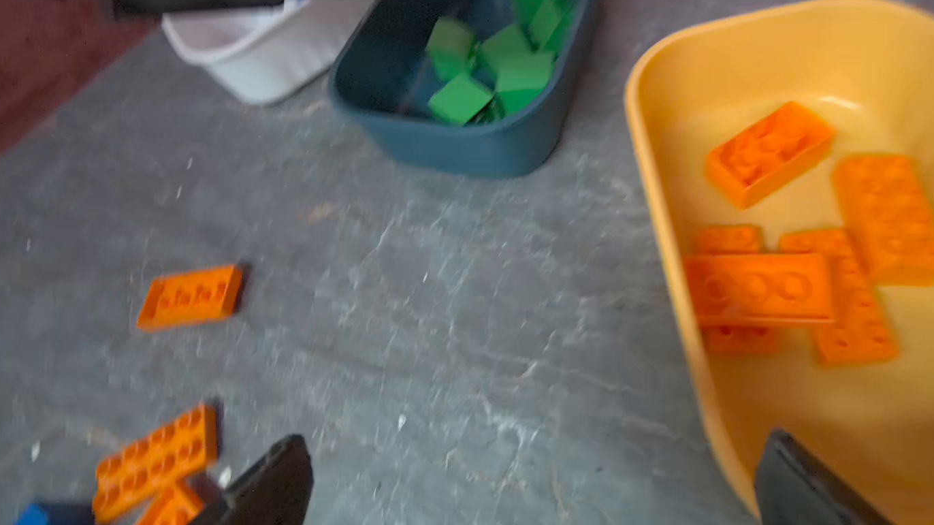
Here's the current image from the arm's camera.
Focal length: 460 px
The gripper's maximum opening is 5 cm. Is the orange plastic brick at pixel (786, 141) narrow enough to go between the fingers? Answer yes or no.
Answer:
yes
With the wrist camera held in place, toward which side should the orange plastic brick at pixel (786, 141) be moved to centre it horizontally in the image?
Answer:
left
